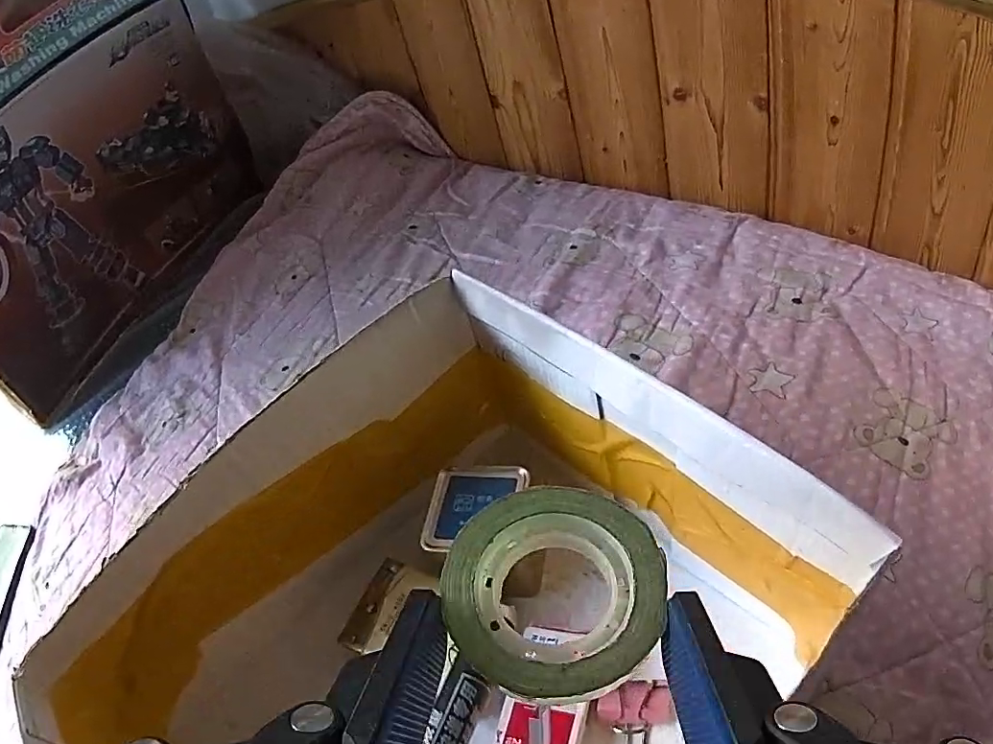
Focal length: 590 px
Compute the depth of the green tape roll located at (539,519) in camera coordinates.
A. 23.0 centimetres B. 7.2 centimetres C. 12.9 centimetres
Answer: C
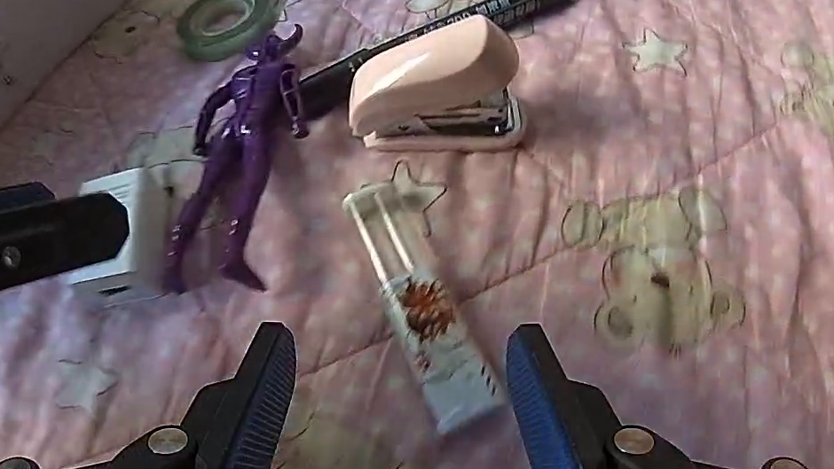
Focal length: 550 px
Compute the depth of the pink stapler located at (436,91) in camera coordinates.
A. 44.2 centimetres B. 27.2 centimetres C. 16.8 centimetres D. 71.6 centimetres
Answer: C
